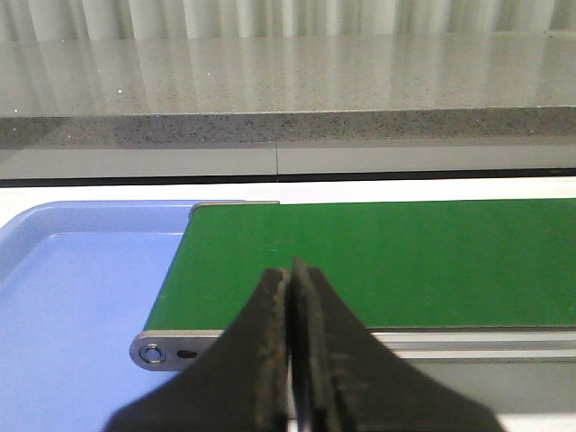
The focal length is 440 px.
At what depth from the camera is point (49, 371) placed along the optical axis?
31.3cm

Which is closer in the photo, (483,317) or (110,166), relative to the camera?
(483,317)

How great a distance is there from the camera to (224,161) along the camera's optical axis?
0.563m

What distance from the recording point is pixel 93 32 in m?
0.984

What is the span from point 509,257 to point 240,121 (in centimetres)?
33.2

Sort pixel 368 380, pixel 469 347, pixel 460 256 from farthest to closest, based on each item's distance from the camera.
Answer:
pixel 460 256 → pixel 469 347 → pixel 368 380

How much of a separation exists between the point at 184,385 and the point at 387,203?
1.082ft

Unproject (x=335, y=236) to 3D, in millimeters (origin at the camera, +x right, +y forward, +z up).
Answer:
(36, 338, -31)

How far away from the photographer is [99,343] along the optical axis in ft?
1.094

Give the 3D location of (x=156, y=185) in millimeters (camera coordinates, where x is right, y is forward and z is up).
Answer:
(-170, 567, 13)

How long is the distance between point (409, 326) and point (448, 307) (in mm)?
30

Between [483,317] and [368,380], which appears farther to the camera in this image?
[483,317]

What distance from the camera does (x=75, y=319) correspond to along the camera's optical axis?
0.357m

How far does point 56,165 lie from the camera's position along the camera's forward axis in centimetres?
56.5

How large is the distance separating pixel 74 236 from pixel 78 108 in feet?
0.600

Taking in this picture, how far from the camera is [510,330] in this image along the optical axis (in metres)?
0.253

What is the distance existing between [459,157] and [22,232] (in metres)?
0.497

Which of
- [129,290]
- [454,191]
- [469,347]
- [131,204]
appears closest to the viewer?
[469,347]

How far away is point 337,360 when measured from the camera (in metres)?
0.073

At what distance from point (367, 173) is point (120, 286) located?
327 mm

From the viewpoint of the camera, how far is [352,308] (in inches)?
10.57

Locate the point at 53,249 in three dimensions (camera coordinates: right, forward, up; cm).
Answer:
(-23.4, 44.4, -5.4)

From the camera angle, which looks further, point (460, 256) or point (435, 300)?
point (460, 256)
